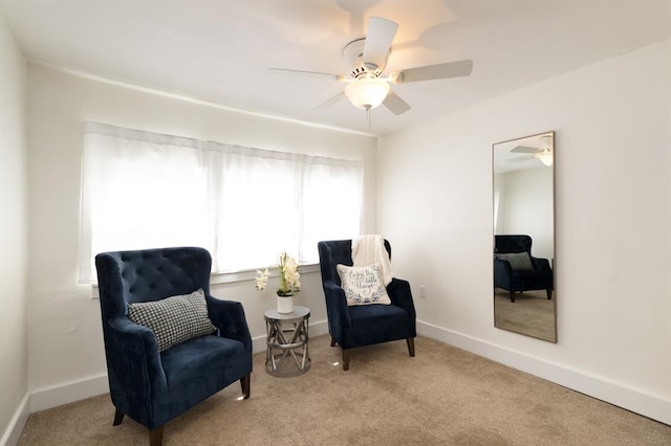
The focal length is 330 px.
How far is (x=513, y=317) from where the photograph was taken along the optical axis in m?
2.87

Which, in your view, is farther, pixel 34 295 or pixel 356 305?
pixel 356 305

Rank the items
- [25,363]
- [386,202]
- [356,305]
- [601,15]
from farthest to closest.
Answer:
[386,202]
[356,305]
[25,363]
[601,15]

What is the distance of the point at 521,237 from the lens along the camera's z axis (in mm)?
2801

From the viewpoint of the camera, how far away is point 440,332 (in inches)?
136

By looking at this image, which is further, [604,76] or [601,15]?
[604,76]

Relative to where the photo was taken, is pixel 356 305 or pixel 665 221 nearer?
pixel 665 221

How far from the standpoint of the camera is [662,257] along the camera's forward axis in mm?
2088

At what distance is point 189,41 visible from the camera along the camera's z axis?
203cm

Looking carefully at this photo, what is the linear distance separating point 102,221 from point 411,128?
3.13 m

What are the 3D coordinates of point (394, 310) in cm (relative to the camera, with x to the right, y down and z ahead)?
(53, 78, 298)

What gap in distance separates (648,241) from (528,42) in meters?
1.48

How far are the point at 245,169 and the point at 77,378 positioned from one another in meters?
2.09

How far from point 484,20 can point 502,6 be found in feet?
0.40

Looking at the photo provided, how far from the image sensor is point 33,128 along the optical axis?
2295 millimetres

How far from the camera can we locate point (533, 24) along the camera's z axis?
1.86 meters

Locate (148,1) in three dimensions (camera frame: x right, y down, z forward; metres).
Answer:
(-0.94, -1.11, 1.67)

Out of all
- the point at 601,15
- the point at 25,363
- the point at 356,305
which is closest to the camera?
the point at 601,15

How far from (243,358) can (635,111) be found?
121 inches

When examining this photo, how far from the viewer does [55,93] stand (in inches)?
93.5

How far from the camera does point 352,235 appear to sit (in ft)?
13.1

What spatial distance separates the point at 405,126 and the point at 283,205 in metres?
1.67

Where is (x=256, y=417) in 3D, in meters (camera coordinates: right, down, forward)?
(-0.51, 1.26, 2.15)
